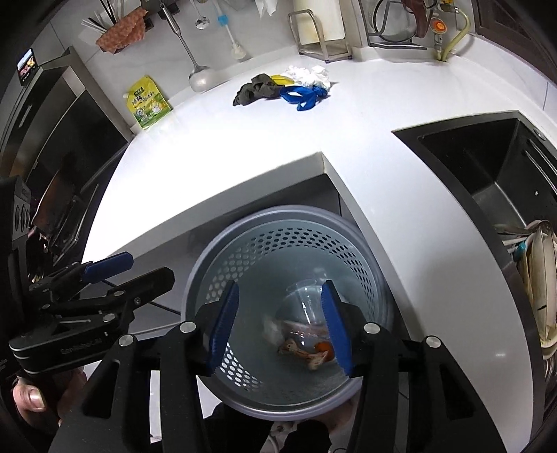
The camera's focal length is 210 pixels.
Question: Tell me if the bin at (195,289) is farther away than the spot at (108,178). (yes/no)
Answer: no

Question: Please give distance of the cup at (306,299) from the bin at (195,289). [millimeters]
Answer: 262 millimeters

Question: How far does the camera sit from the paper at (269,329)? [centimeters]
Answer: 43.9 centimeters

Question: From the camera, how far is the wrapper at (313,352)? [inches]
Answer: 15.8 inches

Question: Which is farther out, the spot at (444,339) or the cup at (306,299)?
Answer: the cup at (306,299)

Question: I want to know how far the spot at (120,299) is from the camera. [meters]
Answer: 0.097 meters

